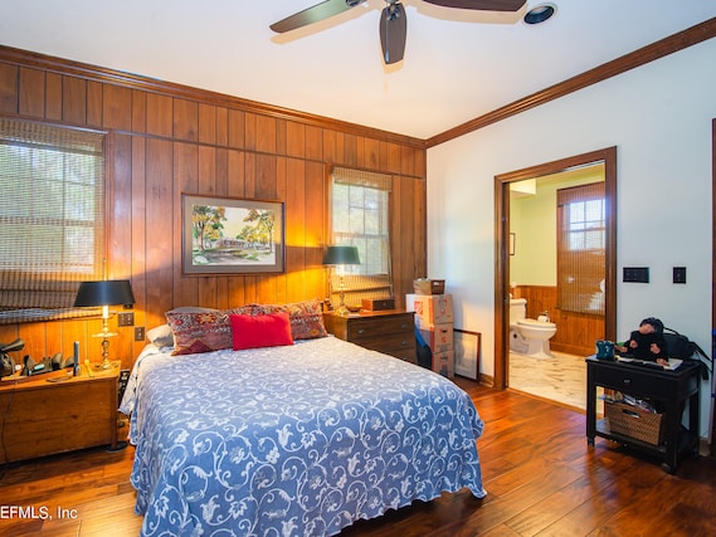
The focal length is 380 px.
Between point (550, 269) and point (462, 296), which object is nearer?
point (462, 296)

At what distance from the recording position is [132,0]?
2.20 m

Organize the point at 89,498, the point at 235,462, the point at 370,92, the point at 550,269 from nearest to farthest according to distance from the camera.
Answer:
the point at 235,462 < the point at 89,498 < the point at 370,92 < the point at 550,269

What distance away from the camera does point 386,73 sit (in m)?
3.16

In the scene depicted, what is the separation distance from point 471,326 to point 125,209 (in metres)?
3.59

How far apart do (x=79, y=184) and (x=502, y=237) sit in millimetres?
3807

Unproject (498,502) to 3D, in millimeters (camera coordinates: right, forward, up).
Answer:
(743, 2062, -1240)

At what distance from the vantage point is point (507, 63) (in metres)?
3.04

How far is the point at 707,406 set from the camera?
2642 mm

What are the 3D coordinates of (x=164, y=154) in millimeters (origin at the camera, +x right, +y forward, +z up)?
(-1658, 3191, 978)

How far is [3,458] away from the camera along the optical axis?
2.25 m

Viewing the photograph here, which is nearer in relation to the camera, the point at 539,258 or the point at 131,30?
the point at 131,30

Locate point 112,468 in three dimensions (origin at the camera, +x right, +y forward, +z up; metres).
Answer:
(-1.55, 2.34, -1.26)

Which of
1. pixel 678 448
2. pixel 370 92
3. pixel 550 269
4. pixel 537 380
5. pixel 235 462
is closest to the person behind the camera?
pixel 235 462

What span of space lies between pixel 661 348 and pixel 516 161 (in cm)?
206

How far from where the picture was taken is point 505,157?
3.93 m

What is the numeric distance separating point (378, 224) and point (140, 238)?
244 cm

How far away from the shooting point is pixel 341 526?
1689 mm

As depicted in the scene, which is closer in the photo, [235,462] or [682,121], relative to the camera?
[235,462]

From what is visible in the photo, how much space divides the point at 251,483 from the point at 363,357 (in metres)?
1.23

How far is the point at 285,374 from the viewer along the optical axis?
2.21 metres

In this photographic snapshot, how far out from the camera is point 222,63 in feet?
9.54

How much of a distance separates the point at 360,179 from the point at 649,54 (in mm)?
2572
